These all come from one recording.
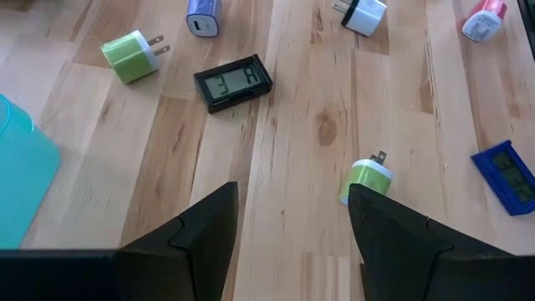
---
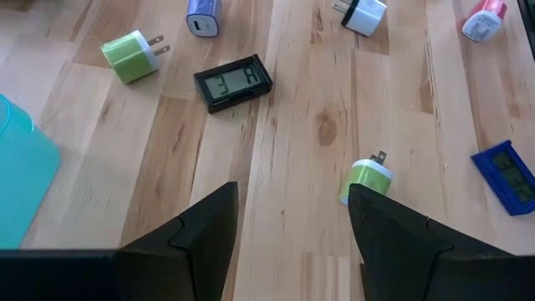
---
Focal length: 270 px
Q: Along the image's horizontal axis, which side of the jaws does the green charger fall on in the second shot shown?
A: Left
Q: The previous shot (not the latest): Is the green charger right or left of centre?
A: Left
